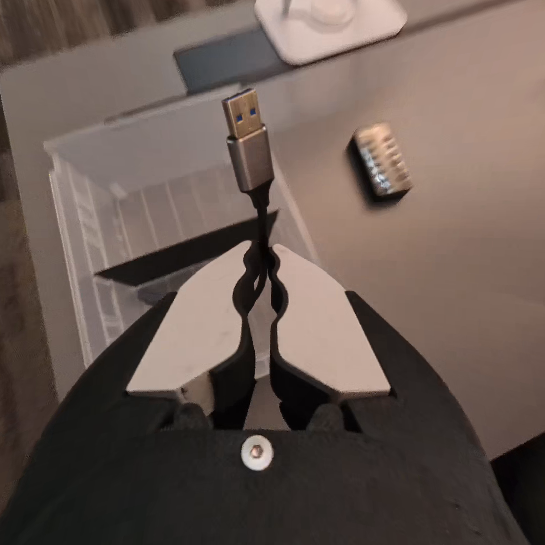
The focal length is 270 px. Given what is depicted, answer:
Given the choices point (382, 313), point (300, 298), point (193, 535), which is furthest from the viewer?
point (382, 313)

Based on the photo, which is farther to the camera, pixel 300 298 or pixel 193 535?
pixel 300 298

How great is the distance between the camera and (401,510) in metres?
0.04

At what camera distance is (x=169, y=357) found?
7.2cm

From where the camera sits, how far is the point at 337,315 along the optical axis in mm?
86

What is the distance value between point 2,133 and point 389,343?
1861mm

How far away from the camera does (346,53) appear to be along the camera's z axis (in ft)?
1.45

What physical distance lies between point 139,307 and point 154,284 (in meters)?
0.03

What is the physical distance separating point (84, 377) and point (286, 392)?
5.1 cm

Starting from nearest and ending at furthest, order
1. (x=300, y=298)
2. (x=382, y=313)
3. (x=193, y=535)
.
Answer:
(x=193, y=535) → (x=300, y=298) → (x=382, y=313)

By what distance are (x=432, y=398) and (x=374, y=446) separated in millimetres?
22

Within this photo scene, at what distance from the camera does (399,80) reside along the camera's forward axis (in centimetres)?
43.1

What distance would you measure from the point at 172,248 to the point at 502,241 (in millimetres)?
423

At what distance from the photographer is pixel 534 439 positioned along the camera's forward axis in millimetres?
389

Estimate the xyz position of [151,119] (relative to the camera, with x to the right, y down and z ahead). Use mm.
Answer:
(-131, -165, 282)

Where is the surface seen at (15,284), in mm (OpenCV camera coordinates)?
(-1024, 45, 1046)

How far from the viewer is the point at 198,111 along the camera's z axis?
0.964ft

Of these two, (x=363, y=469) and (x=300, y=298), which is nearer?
(x=363, y=469)

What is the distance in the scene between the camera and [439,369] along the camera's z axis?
328mm

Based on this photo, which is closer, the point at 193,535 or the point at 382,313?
the point at 193,535

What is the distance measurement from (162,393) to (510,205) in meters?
0.49

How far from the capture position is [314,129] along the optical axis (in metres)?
0.40

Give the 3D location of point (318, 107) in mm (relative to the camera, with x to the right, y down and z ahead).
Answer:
(70, -257, 412)
